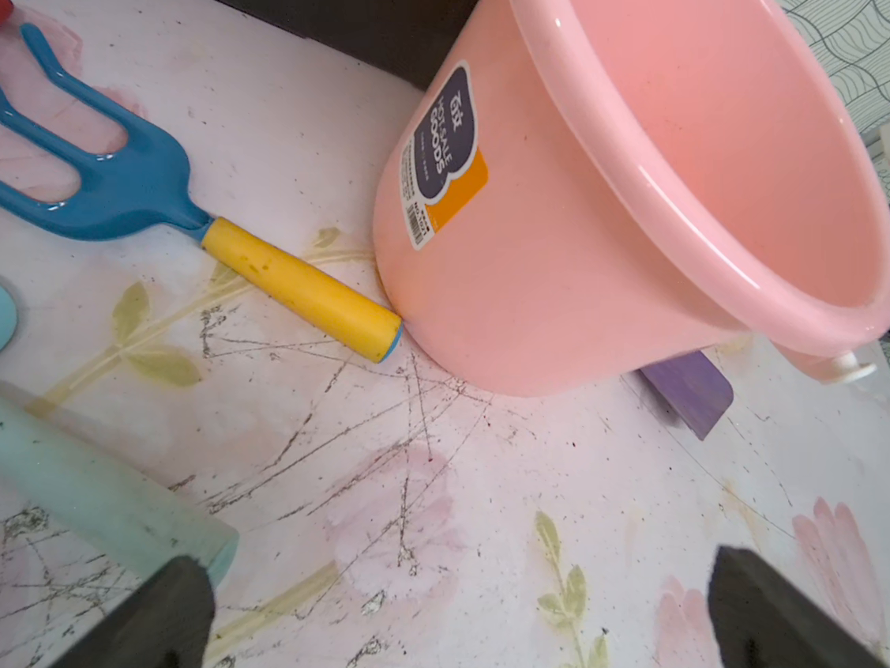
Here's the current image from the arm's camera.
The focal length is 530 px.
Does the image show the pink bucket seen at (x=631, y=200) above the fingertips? Yes
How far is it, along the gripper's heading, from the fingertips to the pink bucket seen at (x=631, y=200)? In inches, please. About 2.9 in
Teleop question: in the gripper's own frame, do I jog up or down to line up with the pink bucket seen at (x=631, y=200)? Up
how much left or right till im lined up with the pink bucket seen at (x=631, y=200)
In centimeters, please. Right: 4.6 cm
